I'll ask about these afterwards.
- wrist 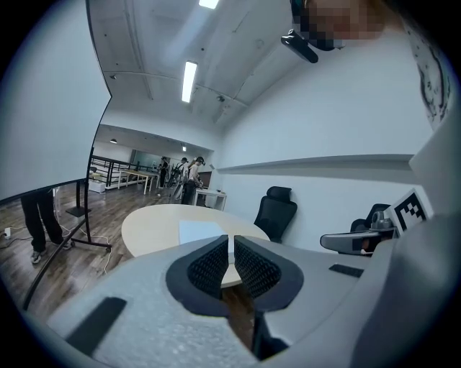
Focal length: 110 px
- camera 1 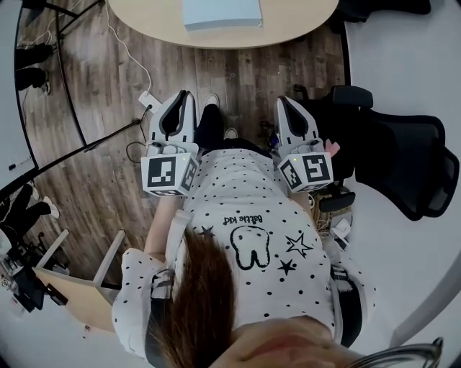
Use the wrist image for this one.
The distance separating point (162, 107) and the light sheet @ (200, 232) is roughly 4.30 m.
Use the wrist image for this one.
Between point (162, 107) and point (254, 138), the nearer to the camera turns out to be point (254, 138).
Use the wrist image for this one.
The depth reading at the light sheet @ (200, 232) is 0.51 m.
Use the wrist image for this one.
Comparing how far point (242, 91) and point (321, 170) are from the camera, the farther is point (242, 91).
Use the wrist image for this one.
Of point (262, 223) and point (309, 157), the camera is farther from point (262, 223).
